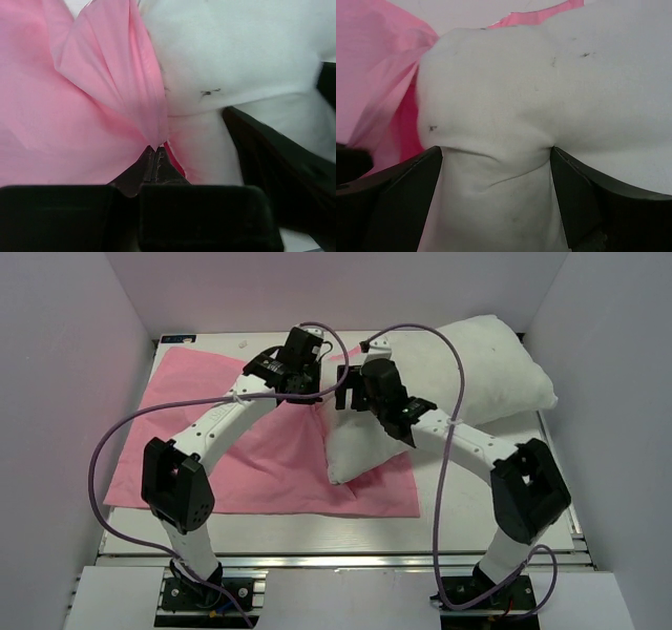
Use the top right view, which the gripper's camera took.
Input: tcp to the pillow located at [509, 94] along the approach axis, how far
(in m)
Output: 0.027
